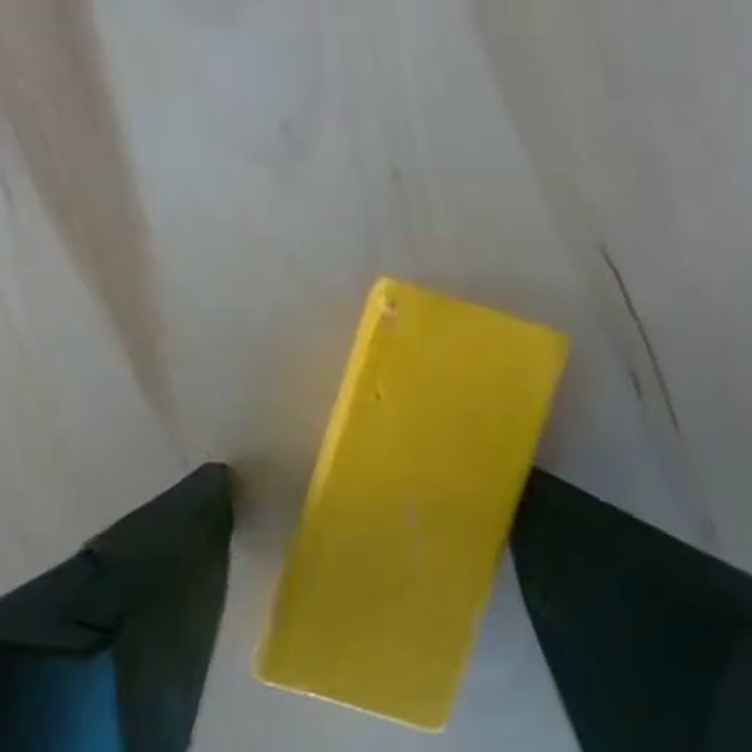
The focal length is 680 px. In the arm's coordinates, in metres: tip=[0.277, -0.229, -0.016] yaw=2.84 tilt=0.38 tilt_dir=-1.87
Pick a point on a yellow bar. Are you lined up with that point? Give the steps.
Yellow bar: pixel (420, 502)
Going straight down, the gripper lands at: (382, 499)
Gap right in the picture ≈ 0.004 m
Gap up in the picture ≈ 0.002 m
Picture right, in the arm's axes = (cos(yaw), sin(yaw)) = (cos(2.84), sin(2.84)) = (-0.955, 0.297)
Picture up, in the arm's axes = (-sin(yaw), cos(yaw)) = (-0.297, -0.955)
Move = gap right × picture right + gap up × picture up = 0.004 × (-0.955, 0.297) + 0.002 × (-0.297, -0.955) = (-0.004, -0.001) m
Target = tip + move = (0.277, -0.229) + (-0.004, -0.001) = (0.273, -0.230) m
Distance to move = √((-0.004)² + (-0.001)²) = 0.004 m
Lined up (within 0.02 m)? 0.004 < 0.02, so yes
